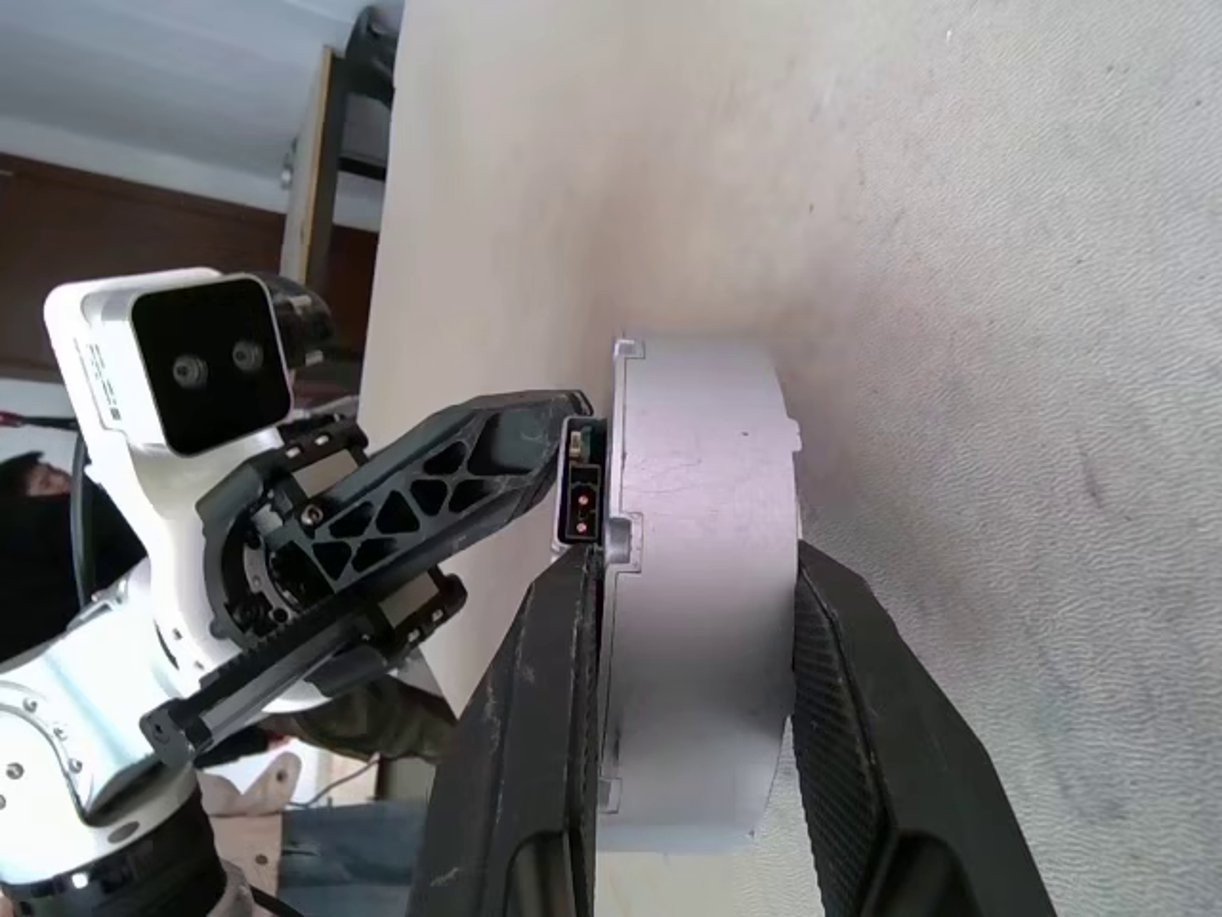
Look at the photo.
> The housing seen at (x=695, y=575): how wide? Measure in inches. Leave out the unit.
0.9
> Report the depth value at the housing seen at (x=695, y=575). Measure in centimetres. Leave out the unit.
8.8
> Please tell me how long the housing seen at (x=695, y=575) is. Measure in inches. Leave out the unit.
2.8
